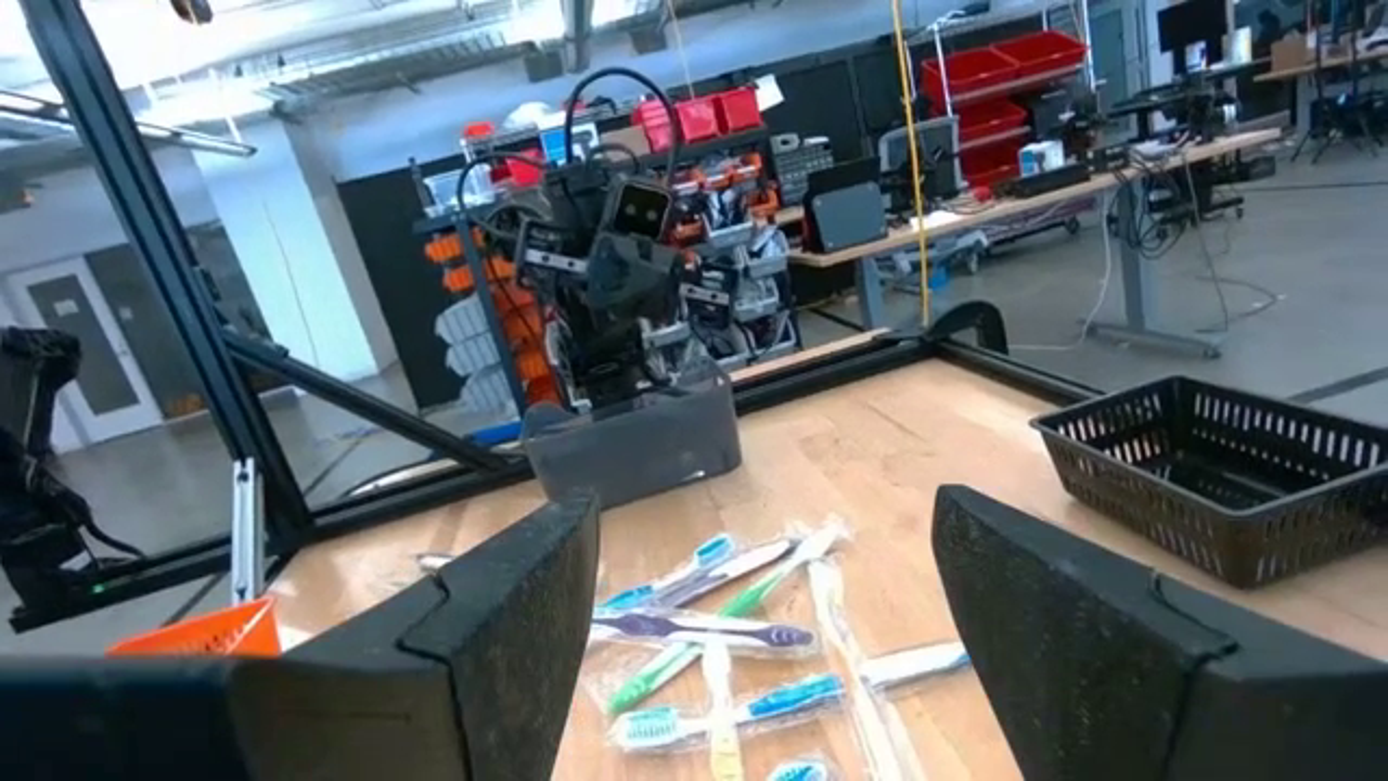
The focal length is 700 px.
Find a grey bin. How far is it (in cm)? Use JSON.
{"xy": [623, 454], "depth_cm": 60.4}
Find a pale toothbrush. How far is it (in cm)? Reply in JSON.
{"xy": [716, 552], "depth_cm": 48.6}
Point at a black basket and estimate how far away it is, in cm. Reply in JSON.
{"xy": [1241, 476], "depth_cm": 41.1}
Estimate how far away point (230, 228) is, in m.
4.866
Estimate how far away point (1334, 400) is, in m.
2.131
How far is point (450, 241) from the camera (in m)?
2.809
